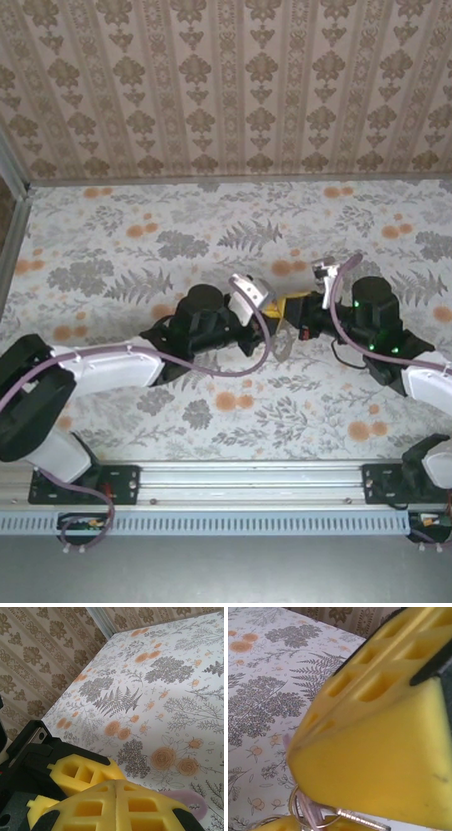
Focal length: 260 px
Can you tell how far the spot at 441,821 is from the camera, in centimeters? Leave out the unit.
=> 5.4
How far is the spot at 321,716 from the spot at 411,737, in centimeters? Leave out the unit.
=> 2.8
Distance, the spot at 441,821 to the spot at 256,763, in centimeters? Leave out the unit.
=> 25.2
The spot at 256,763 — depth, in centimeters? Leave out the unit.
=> 27.7
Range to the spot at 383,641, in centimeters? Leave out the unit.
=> 8.0
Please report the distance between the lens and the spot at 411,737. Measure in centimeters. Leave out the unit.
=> 4.8
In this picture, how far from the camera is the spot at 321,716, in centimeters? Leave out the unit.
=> 6.9
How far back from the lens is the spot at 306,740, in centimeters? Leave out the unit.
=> 6.2
